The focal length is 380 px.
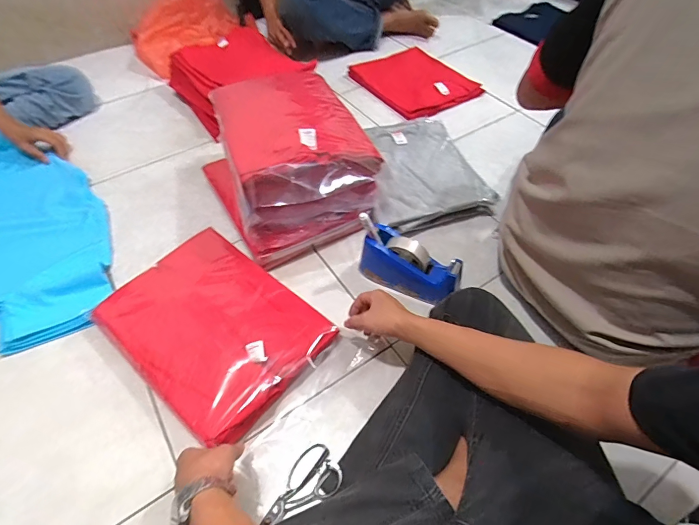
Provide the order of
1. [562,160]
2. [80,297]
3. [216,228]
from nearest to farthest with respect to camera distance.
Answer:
[562,160], [80,297], [216,228]

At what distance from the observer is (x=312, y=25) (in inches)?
53.69

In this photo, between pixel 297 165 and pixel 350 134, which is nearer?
pixel 297 165

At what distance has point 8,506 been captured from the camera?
56.2 centimetres

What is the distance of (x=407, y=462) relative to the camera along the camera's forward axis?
498 mm

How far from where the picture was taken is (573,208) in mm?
523

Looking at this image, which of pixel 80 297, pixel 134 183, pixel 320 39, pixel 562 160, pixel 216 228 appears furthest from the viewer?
pixel 320 39

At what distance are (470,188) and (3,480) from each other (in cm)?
99.2

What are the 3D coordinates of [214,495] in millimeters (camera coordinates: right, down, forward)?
(-140, 243, 401)

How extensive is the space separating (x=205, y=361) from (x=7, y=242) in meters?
0.591

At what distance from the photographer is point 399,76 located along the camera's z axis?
3.940ft

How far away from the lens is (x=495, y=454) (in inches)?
18.53

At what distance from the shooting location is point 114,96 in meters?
1.223

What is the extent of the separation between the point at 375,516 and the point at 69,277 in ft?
2.397

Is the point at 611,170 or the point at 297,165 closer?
the point at 611,170

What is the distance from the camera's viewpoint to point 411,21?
1381 millimetres

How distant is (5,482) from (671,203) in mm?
976

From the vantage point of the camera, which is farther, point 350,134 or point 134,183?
point 134,183

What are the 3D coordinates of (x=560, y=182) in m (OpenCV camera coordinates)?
(0.292, -0.110, 0.531)

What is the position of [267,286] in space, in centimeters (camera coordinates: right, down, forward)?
(-16.0, 4.7, 74.8)

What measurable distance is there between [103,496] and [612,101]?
2.843 feet

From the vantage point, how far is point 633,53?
1.390ft

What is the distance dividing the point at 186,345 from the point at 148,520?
252 millimetres
